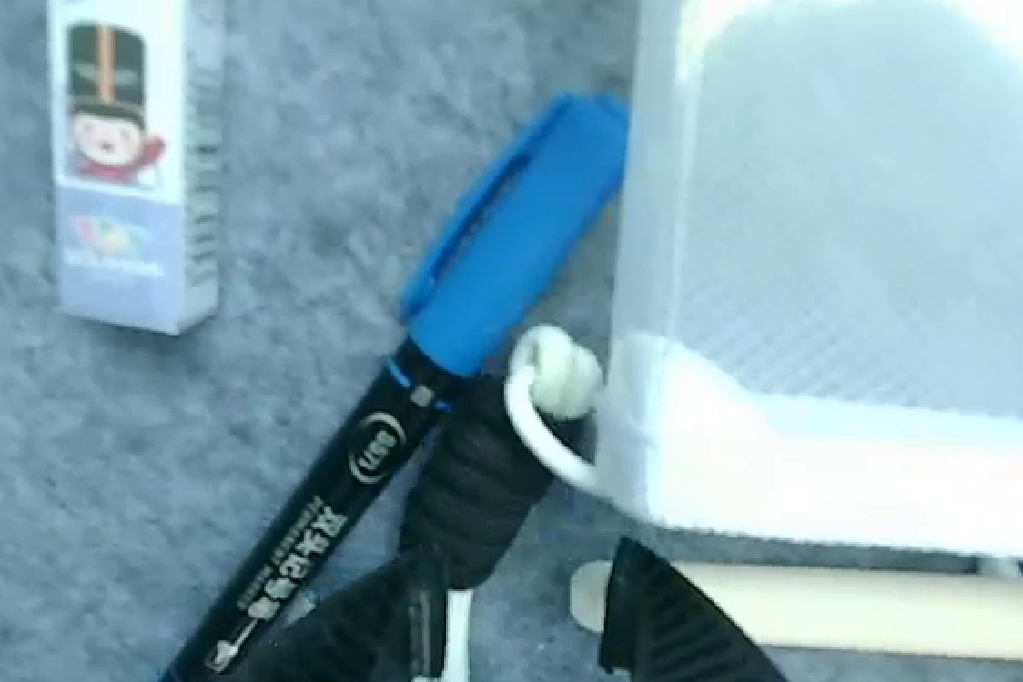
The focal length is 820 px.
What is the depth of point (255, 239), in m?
0.118
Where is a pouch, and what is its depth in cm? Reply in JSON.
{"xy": [845, 250], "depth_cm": 11.3}
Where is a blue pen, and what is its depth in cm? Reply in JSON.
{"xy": [446, 395], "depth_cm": 11.5}
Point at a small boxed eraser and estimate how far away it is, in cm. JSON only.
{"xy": [126, 150], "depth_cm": 10.2}
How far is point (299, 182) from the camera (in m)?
0.115
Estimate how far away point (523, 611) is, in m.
0.135
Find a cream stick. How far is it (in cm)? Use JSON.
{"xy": [809, 604], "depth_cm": 12.5}
